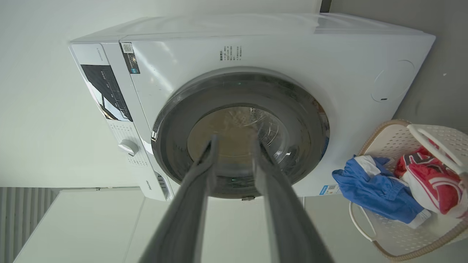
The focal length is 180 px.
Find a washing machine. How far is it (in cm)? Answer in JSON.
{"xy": [185, 80], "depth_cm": 41.6}
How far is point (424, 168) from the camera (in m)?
0.349
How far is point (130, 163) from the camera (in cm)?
60.7
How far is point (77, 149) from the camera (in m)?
1.402
